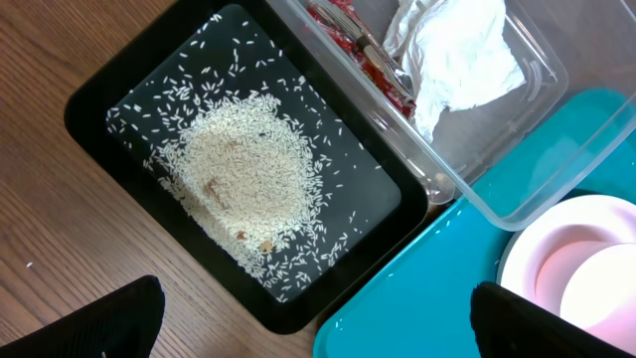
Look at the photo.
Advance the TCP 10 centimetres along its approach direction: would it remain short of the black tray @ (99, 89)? yep
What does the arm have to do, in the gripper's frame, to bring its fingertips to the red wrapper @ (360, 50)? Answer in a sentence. Using the gripper's own axes, the move from the fingertips to the red wrapper @ (360, 50) is 3.4 centimetres to the right, 5.2 centimetres up and 20.9 centimetres forward.
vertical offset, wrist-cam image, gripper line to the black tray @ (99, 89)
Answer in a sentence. Viewed through the wrist-mounted camera, the black tray @ (99, 89) is displaced vertically from the gripper's boresight by 2.2 centimetres up.
